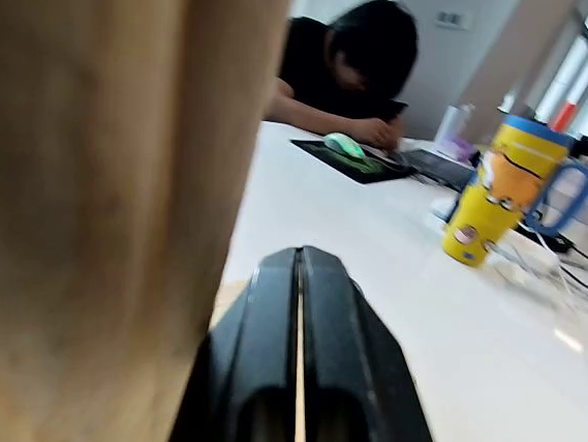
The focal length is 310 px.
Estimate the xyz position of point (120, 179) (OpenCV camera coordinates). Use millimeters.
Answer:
(-33, -8, 59)

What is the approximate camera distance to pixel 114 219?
0.062 metres

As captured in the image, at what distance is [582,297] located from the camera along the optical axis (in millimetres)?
501

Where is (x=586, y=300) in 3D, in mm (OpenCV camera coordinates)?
(468, 128, 495)

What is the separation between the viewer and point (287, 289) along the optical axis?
75 mm

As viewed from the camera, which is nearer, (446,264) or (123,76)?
(123,76)

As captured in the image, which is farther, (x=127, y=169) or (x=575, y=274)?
(x=575, y=274)

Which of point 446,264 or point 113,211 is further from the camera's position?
point 446,264

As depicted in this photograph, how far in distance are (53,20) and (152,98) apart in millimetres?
16

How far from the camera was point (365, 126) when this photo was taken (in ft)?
3.029

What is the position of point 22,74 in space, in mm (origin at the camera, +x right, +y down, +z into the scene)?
(-39, -21, 46)

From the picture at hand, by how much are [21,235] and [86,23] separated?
0.122ft

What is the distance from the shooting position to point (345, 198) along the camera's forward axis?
1.901 ft

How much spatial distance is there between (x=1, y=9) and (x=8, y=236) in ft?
0.115

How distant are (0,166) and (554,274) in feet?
2.270

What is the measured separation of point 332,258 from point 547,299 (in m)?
0.531

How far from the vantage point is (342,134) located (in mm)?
933

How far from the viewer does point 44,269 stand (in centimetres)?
5.9

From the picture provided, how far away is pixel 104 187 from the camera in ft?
0.191

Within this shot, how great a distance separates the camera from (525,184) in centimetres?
42.1

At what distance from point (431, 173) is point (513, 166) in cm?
50.7
